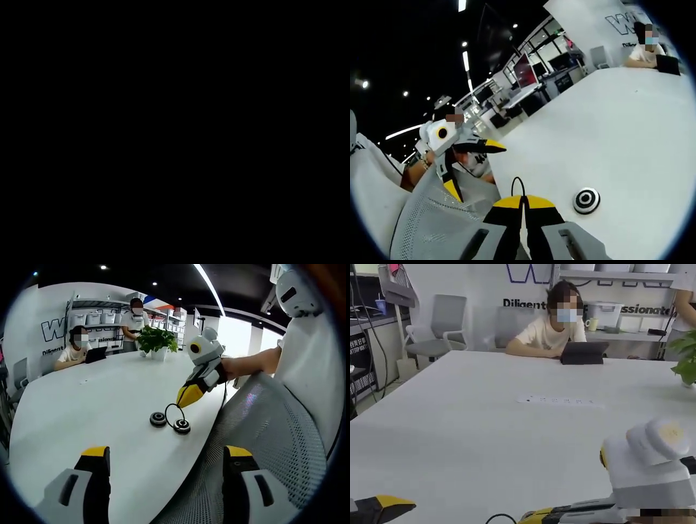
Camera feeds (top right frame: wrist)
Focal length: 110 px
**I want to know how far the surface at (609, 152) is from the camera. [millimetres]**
It's about 187 millimetres away.

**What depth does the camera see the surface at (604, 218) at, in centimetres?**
Estimated at 10.3 centimetres.

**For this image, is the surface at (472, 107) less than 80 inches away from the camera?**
Nope

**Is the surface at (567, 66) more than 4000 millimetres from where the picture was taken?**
Nope

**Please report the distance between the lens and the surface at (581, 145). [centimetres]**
The depth is 25.2 centimetres.

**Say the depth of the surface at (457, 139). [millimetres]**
I'd say 243 millimetres.

